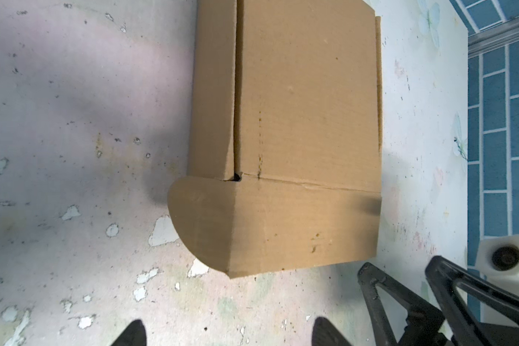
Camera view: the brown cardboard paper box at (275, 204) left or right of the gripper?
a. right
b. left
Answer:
a.
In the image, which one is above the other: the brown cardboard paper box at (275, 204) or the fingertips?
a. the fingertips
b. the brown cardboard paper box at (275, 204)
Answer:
b.
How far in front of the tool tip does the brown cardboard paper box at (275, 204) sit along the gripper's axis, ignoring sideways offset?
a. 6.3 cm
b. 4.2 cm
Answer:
a.
